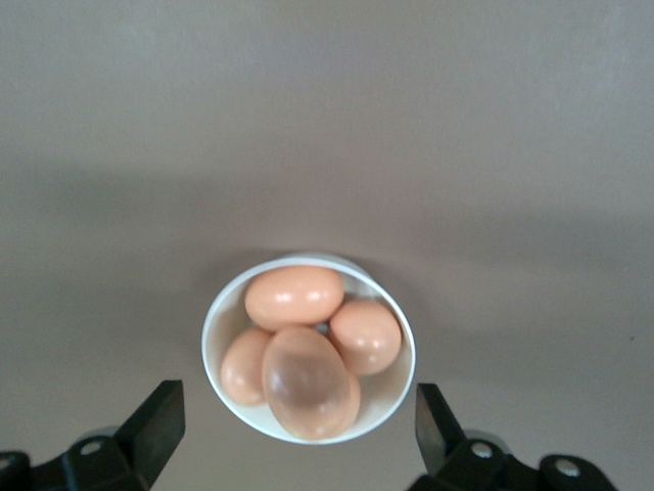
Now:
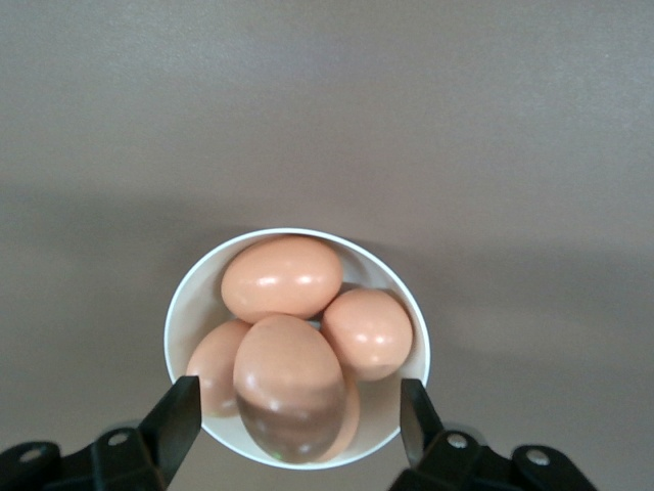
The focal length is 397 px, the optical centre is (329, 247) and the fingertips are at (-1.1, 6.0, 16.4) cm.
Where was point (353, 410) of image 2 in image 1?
[355, 397]
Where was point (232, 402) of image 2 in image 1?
[259, 396]
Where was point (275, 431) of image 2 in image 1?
[297, 418]
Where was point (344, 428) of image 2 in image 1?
[349, 411]
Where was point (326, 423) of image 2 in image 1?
[336, 411]
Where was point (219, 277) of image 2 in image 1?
[243, 294]
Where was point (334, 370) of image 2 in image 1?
[340, 370]
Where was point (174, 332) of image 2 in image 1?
[209, 341]
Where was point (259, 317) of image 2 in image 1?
[277, 327]
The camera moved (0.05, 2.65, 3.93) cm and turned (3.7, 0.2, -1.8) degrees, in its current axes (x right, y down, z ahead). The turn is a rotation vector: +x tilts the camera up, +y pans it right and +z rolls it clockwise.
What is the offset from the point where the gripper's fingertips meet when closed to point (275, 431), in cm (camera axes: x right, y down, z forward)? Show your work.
Match in image 1: (297, 418)
Lens distortion: small
Without the rotation = (297, 418) rotated by (-3.7, -0.2, 1.8) degrees = (289, 448)
Parallax in y = 448 − 431 = 17 px
Pixels from centre = 448 − 247 = 201 px
Depth = (focal length × move down − pixels from centre × move ahead) ÷ parallax = (397 × 2.65 − 201 × 3.93) ÷ 17 = (1052.05 − 789.93) ÷ 17 = 262.12 ÷ 17 = 15.4 cm
Right of the camera = (x − centre x) × depth ÷ focal length = (275 − 329) × 15.4 ÷ 397 = -2.1 cm
Down from the camera = (y − centre y) × depth ÷ focal length = (431 − 247) × 15.4 ÷ 397 = 7.1 cm
Offset = (right, down, depth) − fingertips = (-2.1, 7.1, 15.4) − (-1.1, 6.0, 16.4) = (-1.0, 1.1, -1.0) cm
If I closed now, would that point be between the fingertips? maybe
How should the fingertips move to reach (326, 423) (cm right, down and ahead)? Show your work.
Match in image 1: (336, 411)
Lens distortion: small
Without the rotation = (336, 411) rotated by (-3.7, -0.2, 1.8) degrees = (329, 442)
Parallax in y = 442 − 423 = 19 px
Pixels from centre = 442 − 247 = 195 px
Depth = (focal length × move down − pixels from centre × move ahead) ÷ parallax = (397 × 2.65 − 195 × 3.93) ÷ 19 = (1052.05 − 766.35) ÷ 19 = 285.7 ÷ 19 = 15.0 cm
Right of the camera = (x − centre x) × depth ÷ focal length = (326 − 329) × 15.0 ÷ 397 = -0.1 cm
Down from the camera = (y − centre y) × depth ÷ focal length = (423 − 247) × 15.0 ÷ 397 = 6.6 cm
Offset = (right, down, depth) − fingertips = (-0.1, 6.6, 15.0) − (-1.1, 6.0, 16.4) = (1.0, 0.6, -1.4) cm
If I closed now, would that point be between the fingertips? yes
